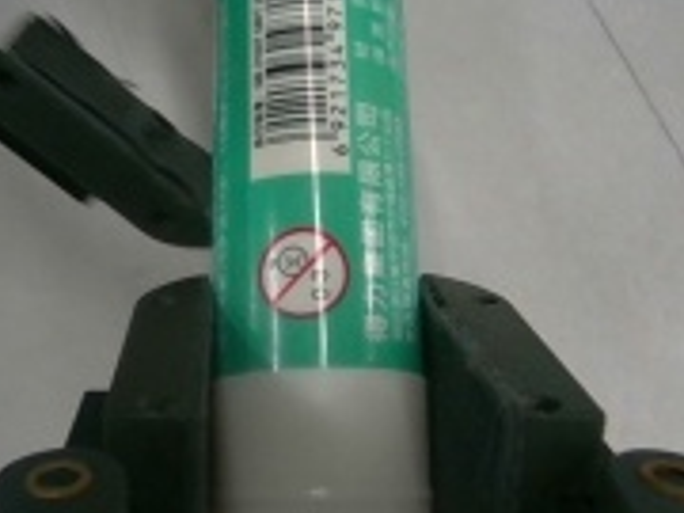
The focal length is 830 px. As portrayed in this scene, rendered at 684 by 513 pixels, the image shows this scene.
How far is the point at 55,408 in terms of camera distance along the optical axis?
15.5 centimetres

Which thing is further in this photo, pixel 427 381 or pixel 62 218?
pixel 62 218

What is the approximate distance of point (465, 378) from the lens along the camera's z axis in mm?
77

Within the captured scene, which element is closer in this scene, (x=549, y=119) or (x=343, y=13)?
(x=343, y=13)

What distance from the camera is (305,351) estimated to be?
7.7 cm

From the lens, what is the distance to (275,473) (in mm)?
75

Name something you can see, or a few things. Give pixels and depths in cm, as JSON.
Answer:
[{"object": "green glue stick", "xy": [313, 188], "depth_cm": 8.0}]

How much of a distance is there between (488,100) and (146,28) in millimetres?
76

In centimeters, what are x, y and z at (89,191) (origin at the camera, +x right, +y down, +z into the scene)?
(-3.8, -1.0, 12.1)

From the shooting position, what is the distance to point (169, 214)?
123 mm

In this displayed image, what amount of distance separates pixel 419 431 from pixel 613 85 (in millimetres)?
104

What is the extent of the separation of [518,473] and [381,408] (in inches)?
0.57

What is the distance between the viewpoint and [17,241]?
16.8cm

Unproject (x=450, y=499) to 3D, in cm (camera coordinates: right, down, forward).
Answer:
(1.0, 2.3, 7.8)

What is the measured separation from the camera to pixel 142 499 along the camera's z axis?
66 mm

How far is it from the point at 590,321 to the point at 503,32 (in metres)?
0.060

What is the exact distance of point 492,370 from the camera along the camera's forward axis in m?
0.075
